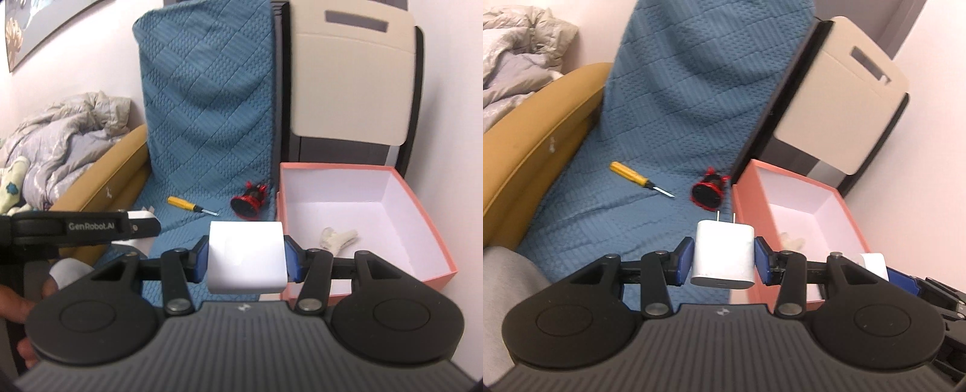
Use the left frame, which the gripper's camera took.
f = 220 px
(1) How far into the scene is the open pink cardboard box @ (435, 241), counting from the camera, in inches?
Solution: 11.8
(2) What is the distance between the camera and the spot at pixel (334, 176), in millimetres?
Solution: 505
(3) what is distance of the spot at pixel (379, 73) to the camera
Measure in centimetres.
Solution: 34.5
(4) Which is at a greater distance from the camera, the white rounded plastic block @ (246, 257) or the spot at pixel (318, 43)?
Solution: spot at pixel (318, 43)
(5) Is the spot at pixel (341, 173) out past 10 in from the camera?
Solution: yep
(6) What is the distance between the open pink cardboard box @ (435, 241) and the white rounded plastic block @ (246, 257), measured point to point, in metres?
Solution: 0.404
